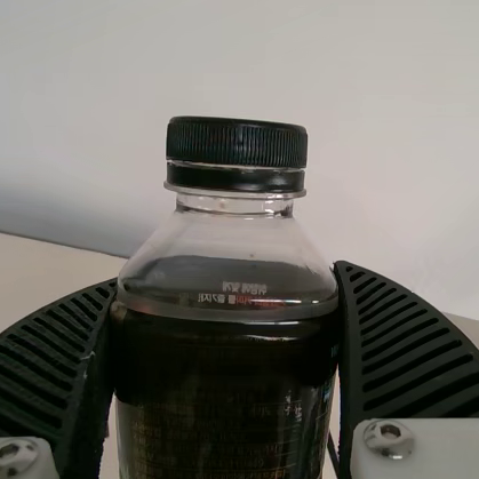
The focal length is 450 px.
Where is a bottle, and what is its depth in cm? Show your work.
Position in the image: (224, 434)
Edge pixels: (110, 332), (337, 332)
Apparent size = 337 − 110 = 227 px
True size ≈ 5.3 cm
Depth = focal length × true size ÷ apparent size = 450 × 5.3 ÷ 227 = 10.5 cm
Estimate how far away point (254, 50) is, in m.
0.487
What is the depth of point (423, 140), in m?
0.650
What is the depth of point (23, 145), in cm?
50.0
